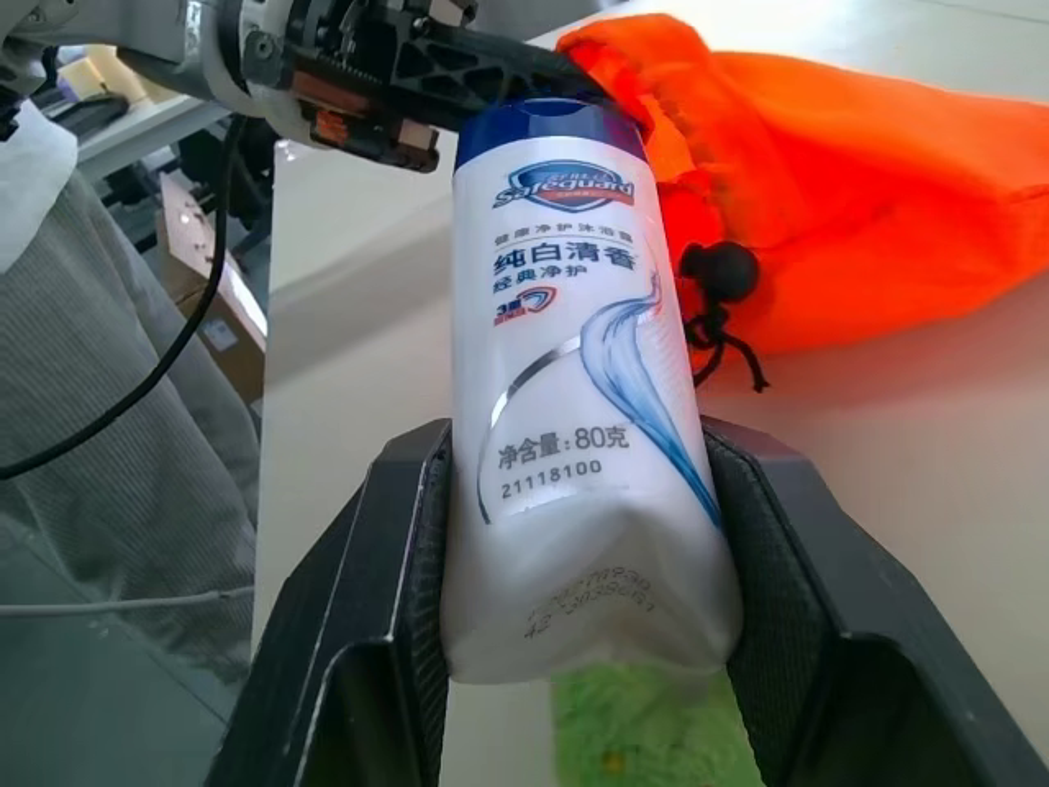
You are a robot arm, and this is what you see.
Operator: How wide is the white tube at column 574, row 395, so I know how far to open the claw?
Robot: 0.032 m
